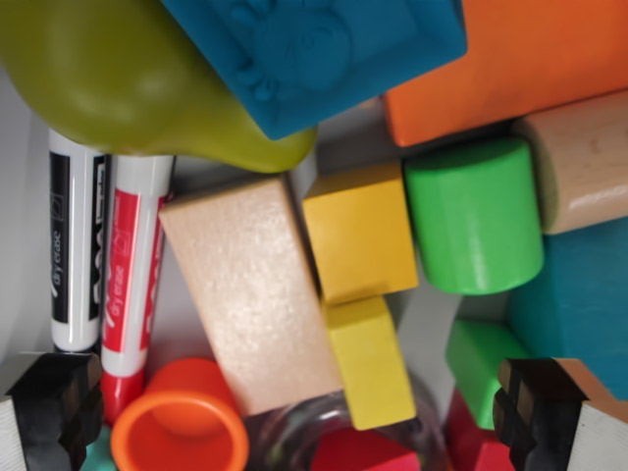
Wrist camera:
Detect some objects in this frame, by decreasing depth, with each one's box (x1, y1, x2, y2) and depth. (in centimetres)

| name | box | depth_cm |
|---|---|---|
| orange plastic cup | [111, 358, 249, 471] | 21.7 |
| clear plastic object | [247, 382, 447, 471] | 21.5 |
| red block | [445, 390, 514, 471] | 20.2 |
| natural wooden block | [160, 178, 341, 415] | 18.1 |
| red dry erase marker | [101, 156, 174, 424] | 17.6 |
| blue square block | [507, 218, 628, 399] | 17.6 |
| yellow block | [325, 296, 416, 430] | 17.2 |
| yellow block | [303, 162, 418, 303] | 16.5 |
| orange block | [387, 0, 628, 146] | 16.2 |
| green cylinder block | [405, 138, 543, 295] | 16.1 |
| natural wooden block | [513, 91, 628, 234] | 15.6 |
| blue square block | [163, 0, 466, 138] | 11.8 |

